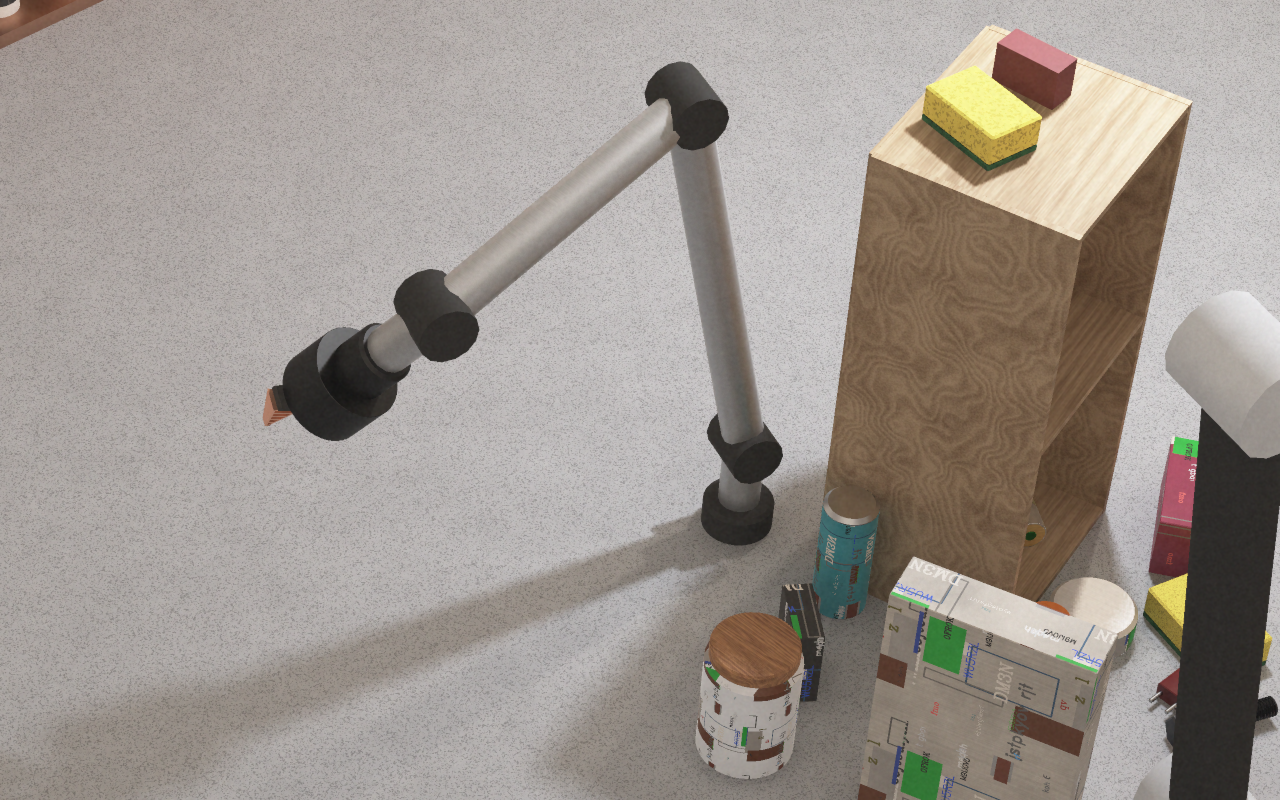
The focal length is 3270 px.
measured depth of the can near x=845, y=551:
10 feet
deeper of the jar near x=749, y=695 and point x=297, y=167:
point x=297, y=167
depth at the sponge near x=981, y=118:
9 feet
